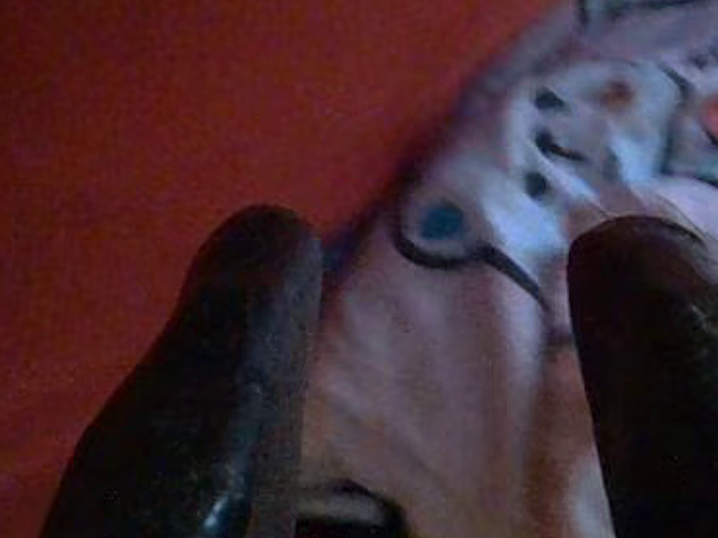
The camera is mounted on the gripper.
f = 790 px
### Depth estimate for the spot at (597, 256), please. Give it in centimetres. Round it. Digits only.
10

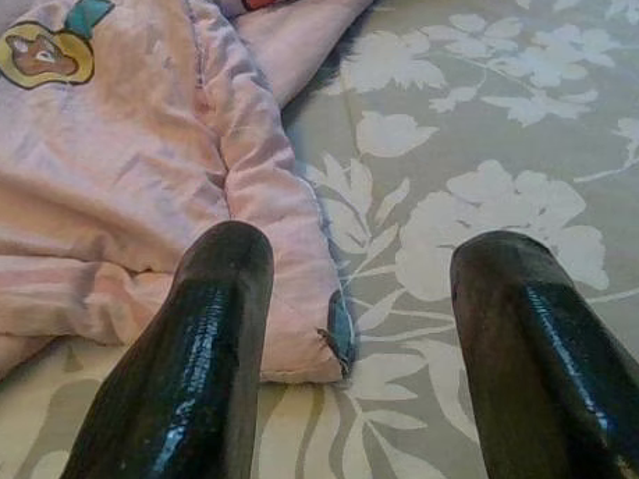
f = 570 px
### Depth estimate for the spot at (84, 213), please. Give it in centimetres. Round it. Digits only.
30

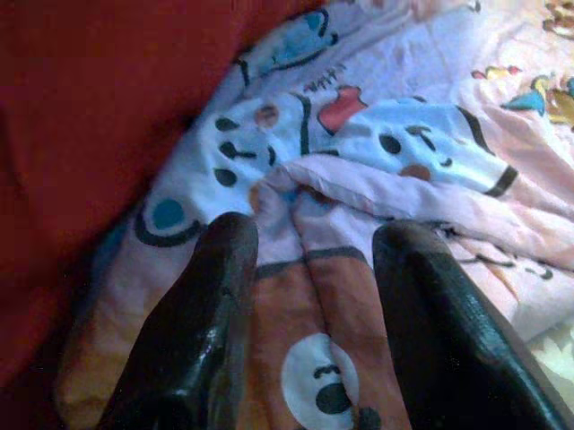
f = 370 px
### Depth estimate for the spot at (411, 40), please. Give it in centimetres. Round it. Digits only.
43

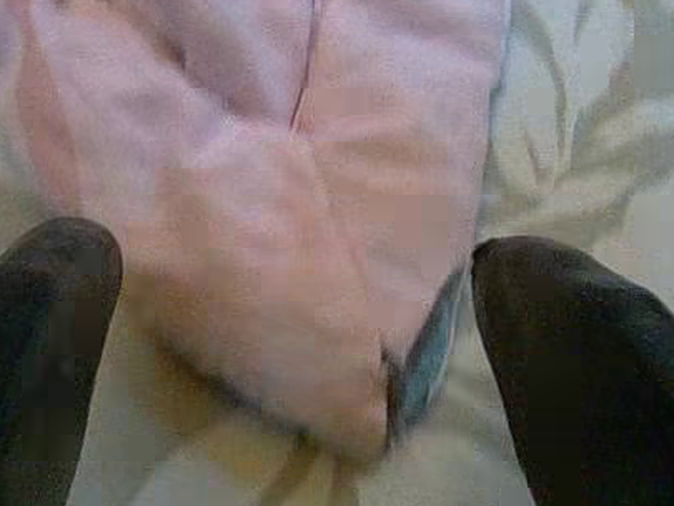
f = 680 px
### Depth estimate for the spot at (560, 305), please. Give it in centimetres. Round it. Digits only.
8

